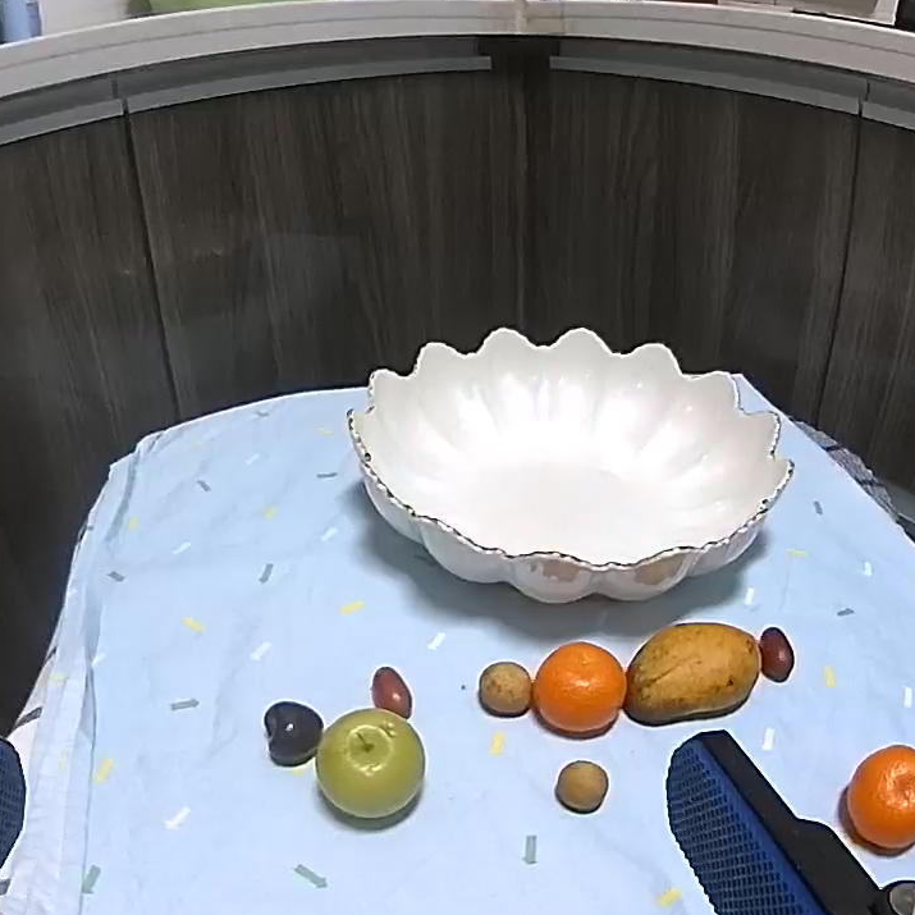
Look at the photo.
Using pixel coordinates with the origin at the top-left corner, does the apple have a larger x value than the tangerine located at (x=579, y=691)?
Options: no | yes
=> no
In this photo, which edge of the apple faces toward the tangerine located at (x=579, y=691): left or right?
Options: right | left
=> right
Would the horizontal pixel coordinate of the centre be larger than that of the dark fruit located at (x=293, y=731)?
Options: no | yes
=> yes
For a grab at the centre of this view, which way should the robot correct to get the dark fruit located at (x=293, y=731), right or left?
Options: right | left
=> left
